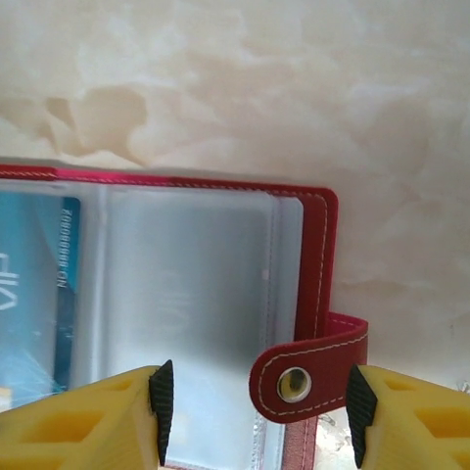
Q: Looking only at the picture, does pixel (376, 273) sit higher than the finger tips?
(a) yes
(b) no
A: (a) yes
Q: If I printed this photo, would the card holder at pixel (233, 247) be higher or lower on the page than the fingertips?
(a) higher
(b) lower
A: (a) higher
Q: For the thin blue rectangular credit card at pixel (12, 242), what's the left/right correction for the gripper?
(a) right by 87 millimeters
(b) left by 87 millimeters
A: (b) left by 87 millimeters
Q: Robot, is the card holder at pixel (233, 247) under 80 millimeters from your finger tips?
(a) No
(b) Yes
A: (b) Yes
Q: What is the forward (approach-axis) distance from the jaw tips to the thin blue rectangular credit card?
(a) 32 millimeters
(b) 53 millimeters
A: (b) 53 millimeters
